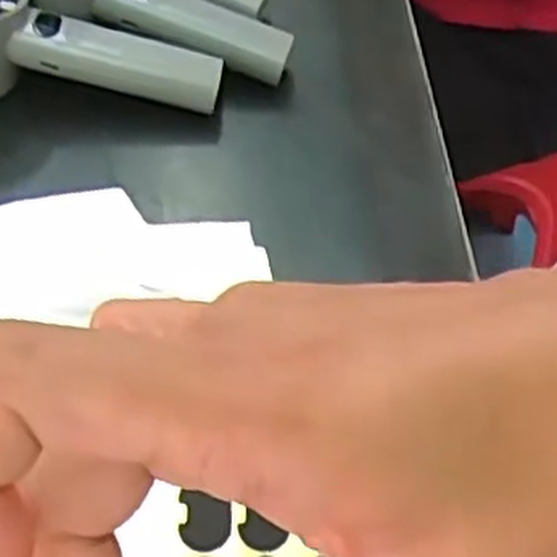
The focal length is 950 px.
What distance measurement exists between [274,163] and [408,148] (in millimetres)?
71

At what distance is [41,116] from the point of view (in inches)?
19.50

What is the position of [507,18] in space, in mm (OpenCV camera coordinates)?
(194, -220, 800)

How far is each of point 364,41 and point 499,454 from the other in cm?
42.9

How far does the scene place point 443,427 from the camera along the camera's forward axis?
5.73 inches

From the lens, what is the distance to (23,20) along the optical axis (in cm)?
47.3

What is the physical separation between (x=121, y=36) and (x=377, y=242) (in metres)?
0.17

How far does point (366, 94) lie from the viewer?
516mm

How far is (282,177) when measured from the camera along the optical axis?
19.51 inches

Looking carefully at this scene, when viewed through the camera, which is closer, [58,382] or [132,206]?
[58,382]

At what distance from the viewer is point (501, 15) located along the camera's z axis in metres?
0.80

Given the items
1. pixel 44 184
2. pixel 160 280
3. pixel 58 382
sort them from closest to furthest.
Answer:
1. pixel 58 382
2. pixel 160 280
3. pixel 44 184

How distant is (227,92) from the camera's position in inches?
20.13

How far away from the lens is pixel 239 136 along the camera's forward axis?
50.6cm

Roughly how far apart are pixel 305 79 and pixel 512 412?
39.7 centimetres

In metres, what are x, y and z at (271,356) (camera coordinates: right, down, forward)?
(-0.001, 0.012, 0.149)

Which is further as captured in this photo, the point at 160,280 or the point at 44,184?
the point at 44,184

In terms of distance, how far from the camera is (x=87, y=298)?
0.41 meters

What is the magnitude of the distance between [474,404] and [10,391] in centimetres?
7.1

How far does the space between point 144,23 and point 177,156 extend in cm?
7.6

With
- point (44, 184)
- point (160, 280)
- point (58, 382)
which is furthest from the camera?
point (44, 184)

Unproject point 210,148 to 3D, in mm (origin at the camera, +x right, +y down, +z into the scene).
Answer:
(-36, -69, 503)

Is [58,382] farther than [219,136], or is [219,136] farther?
[219,136]
